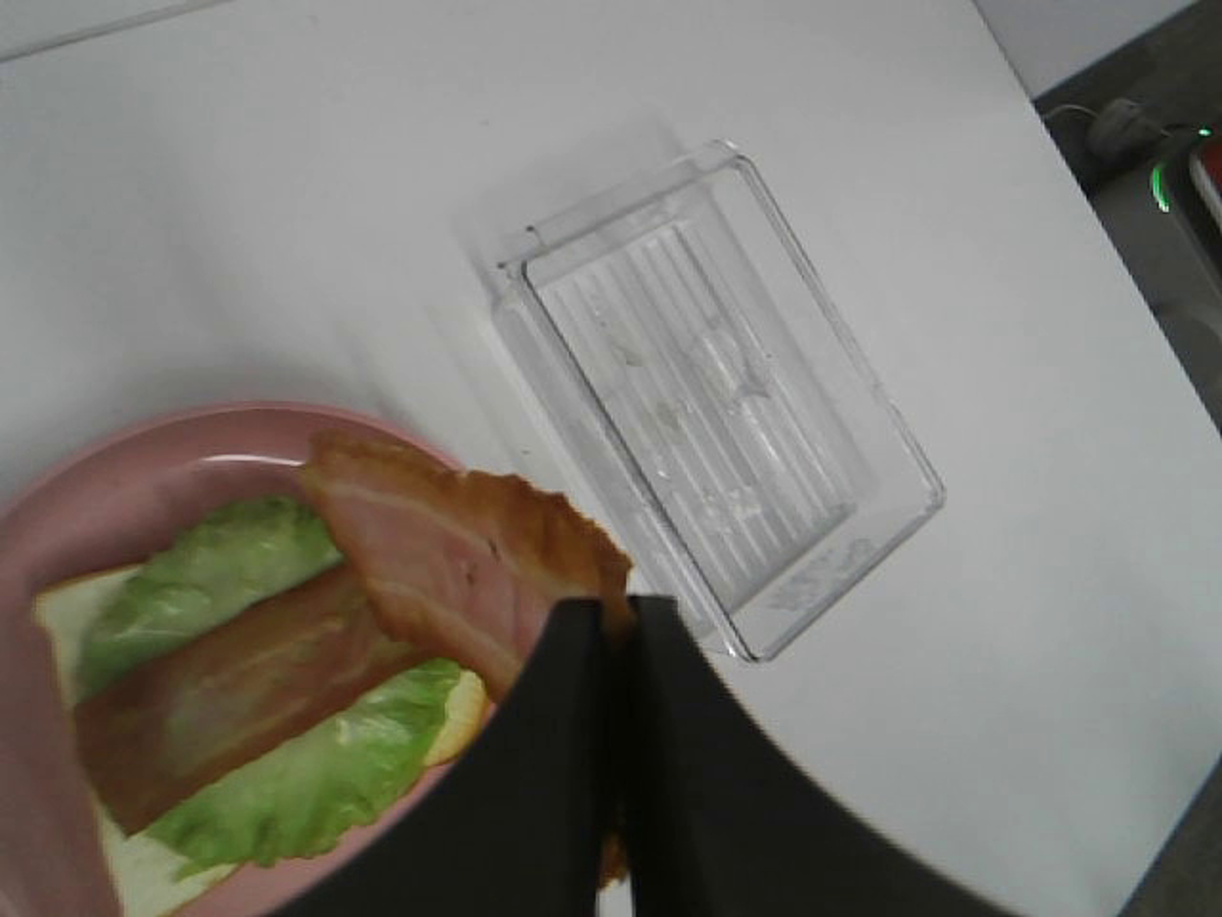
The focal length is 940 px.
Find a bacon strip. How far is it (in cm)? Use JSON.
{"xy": [205, 707], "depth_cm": 29.1}
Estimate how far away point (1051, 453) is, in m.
0.541
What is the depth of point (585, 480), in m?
0.405
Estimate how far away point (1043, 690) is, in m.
0.497
